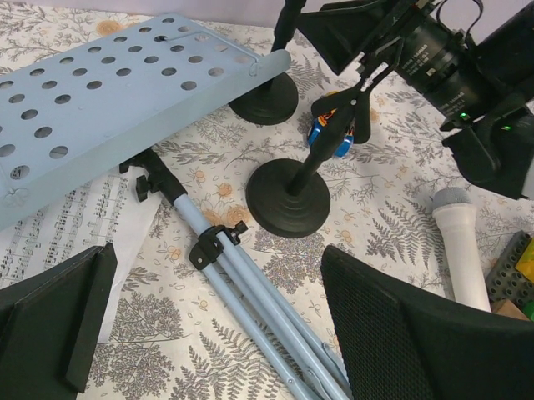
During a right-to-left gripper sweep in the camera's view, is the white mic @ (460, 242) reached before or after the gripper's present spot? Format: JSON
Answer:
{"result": "before"}
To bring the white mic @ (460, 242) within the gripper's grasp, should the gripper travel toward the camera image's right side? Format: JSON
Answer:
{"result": "yes"}
